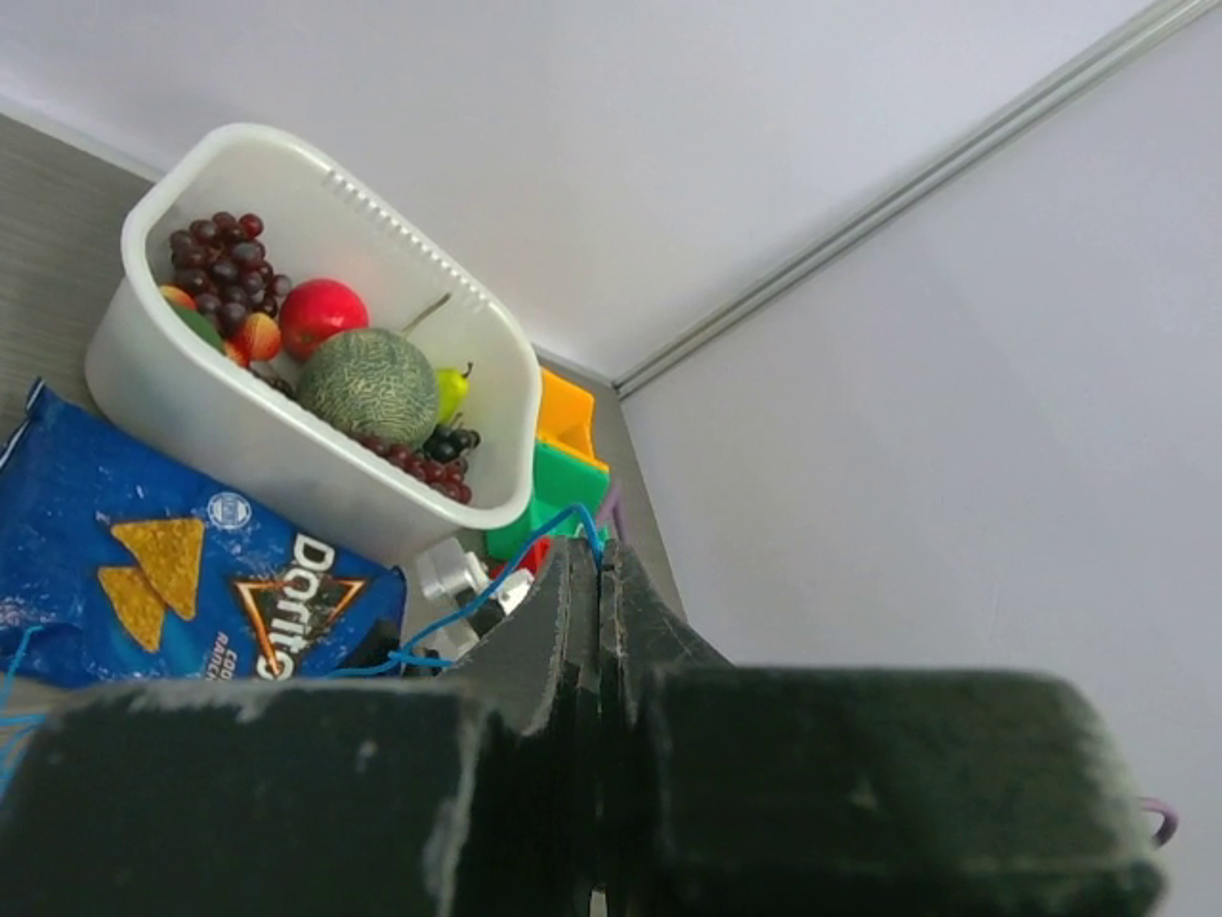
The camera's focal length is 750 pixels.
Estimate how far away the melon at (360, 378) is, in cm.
60.1
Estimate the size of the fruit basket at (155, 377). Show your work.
True span ≈ 34.3 cm
Opposite edges: (123, 237), (532, 459)
Apparent span = √((532 - 123)² + (459 - 237)²) = 465 px
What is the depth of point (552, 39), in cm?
70.6
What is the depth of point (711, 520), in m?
1.084
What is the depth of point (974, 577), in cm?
85.5
